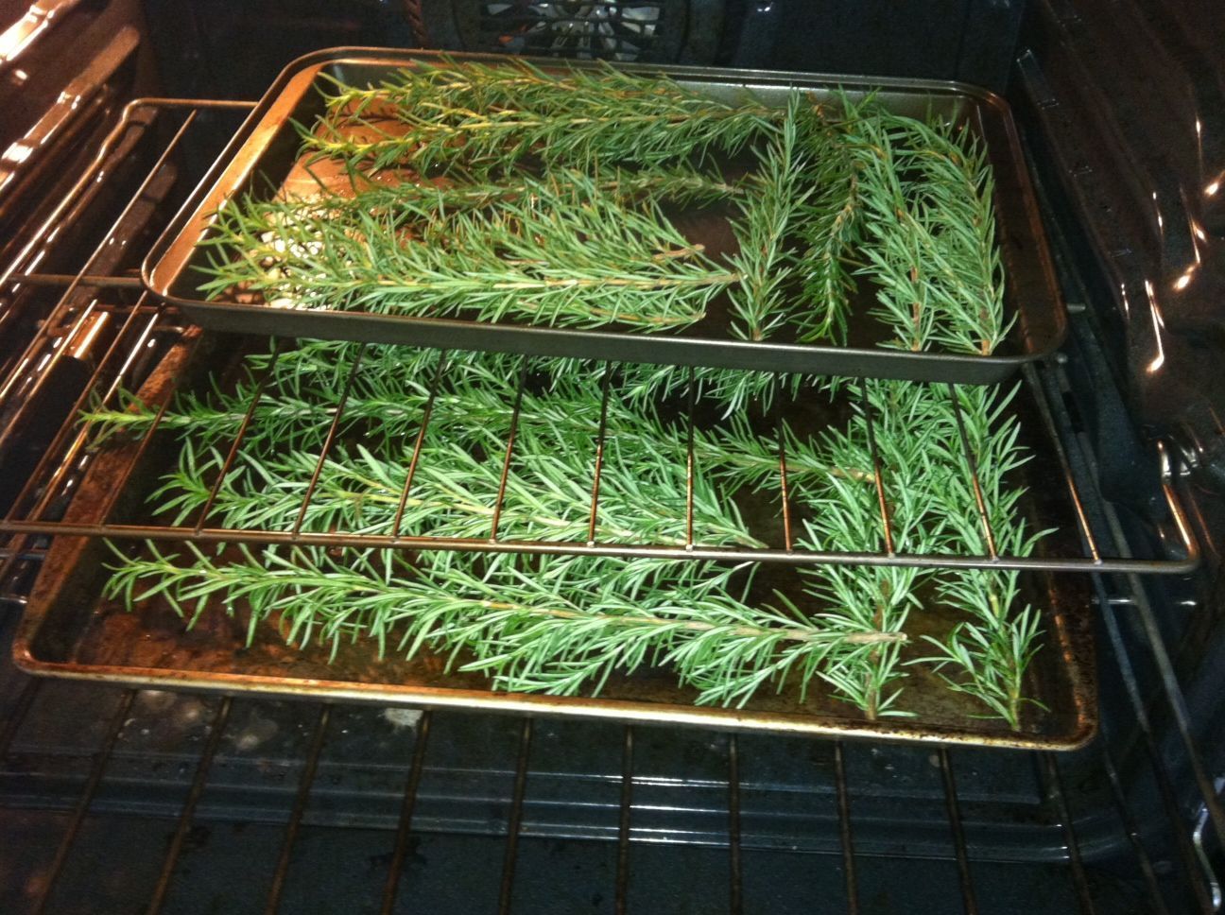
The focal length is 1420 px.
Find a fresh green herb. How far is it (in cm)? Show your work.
Position in the image: (473, 261)
Edges: (205, 243), (737, 276)
Span in the image = sqrt((737 - 205)^2 + (276 - 243)^2) = 533 px
Real span ≈ 23.5 cm
Distance = focal length * real span / span in the image = 1420 * 23.5 / 533 = 62.6 cm
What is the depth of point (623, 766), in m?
0.645
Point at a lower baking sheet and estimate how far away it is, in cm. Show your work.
Position in the image: (375, 678)
Edges: (29, 604), (1095, 715)
Span in the image = sqrt((1095 - 29)^2 + (715 - 604)^2) = 1072 px
Real span ≈ 46.4 cm
Distance = focal length * real span / span in the image = 1420 * 46.4 / 1072 = 61.5 cm
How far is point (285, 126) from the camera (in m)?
0.710
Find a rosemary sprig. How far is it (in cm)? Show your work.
Position in the image: (499, 616)
Edges: (112, 579), (903, 641)
Span in the image = sqrt((903 - 112)^2 + (641 - 579)^2) = 793 px
Real span ≈ 34.0 cm
Distance = focal length * real span / span in the image = 1420 * 34.0 / 793 = 60.9 cm
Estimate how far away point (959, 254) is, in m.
0.632
